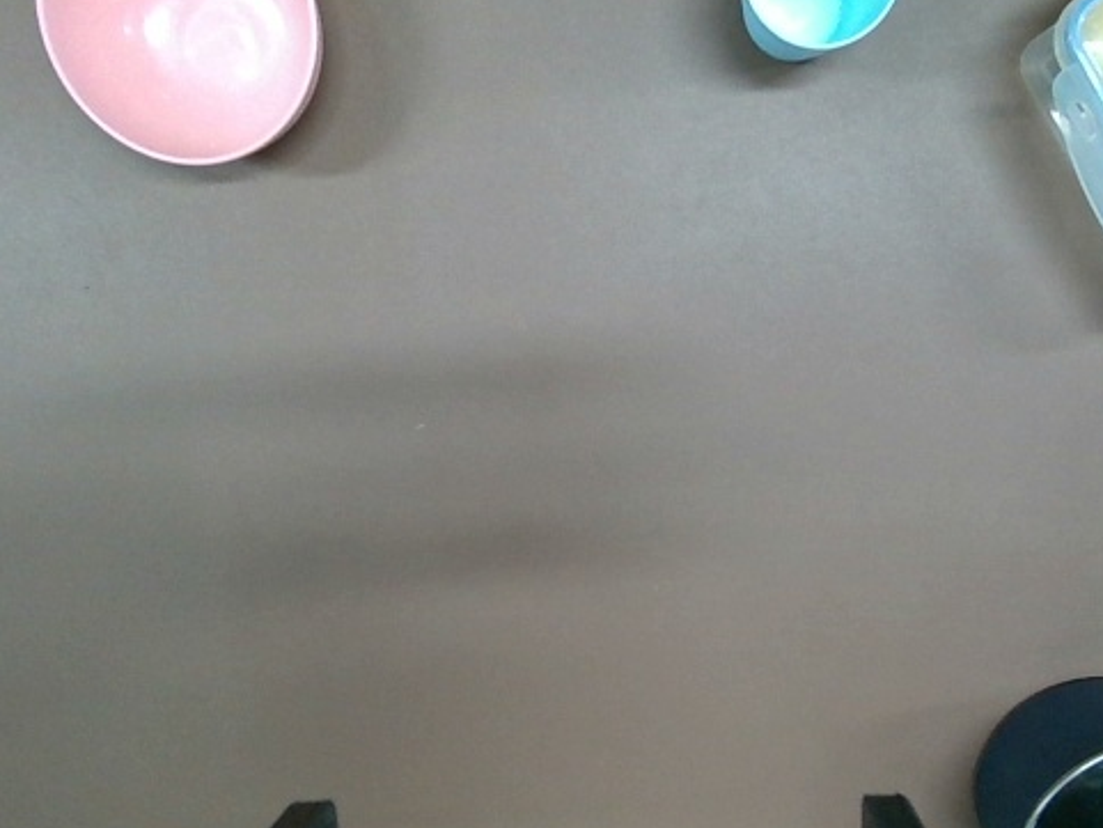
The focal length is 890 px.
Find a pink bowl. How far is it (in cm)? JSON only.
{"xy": [182, 35], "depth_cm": 46.5}
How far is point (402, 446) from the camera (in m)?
0.539
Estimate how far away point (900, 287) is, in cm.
52.0
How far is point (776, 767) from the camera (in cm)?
60.4
